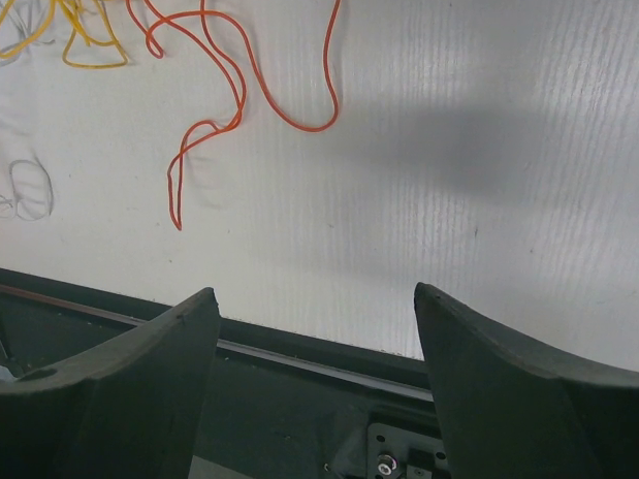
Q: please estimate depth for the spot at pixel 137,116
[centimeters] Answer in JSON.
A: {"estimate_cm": 26.0}
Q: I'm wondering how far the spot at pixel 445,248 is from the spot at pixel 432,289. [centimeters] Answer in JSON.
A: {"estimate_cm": 8.5}
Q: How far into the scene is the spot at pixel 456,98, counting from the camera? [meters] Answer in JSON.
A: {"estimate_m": 0.186}
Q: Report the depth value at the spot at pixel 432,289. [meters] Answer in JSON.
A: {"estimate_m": 0.137}
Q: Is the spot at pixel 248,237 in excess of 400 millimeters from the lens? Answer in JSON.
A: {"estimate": false}
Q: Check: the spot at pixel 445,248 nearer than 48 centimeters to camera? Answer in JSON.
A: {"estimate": true}
